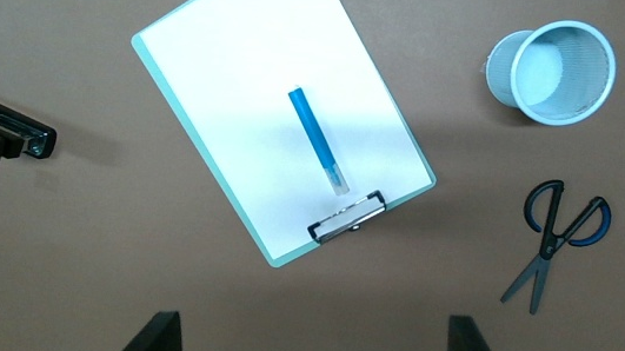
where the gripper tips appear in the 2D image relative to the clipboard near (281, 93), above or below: Below.
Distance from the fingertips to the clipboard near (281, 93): 37.1 cm.
